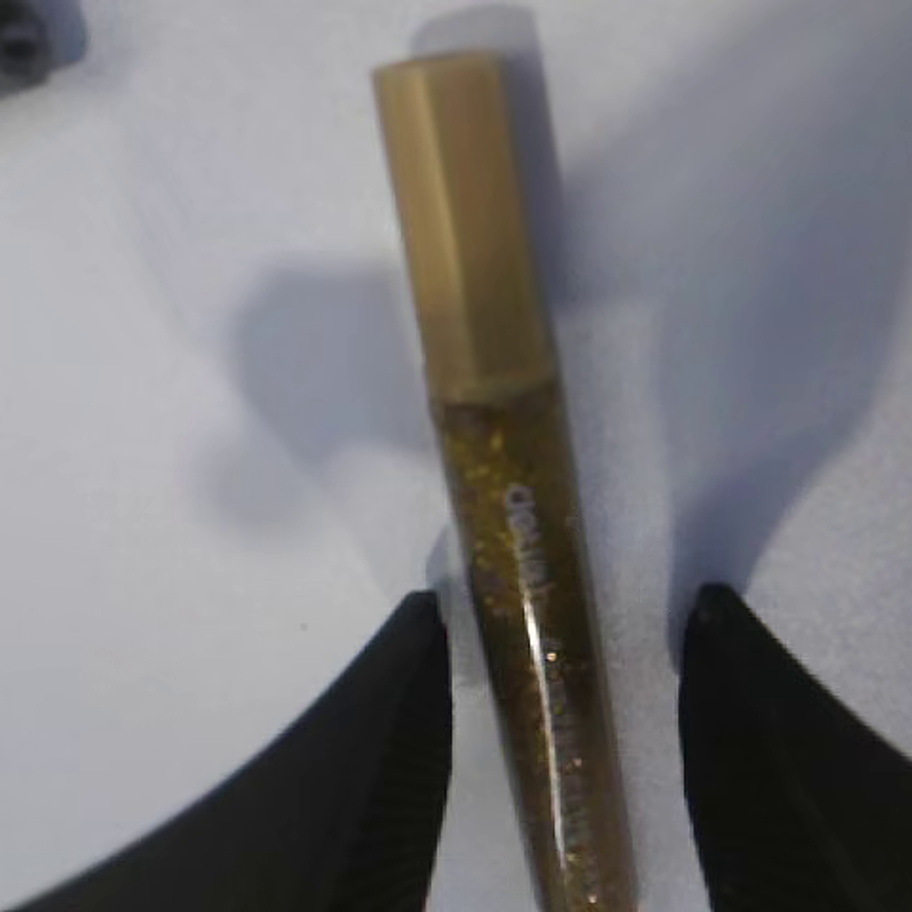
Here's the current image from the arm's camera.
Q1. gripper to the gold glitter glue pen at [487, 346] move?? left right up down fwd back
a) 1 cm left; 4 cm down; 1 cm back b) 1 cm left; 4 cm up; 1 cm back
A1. b

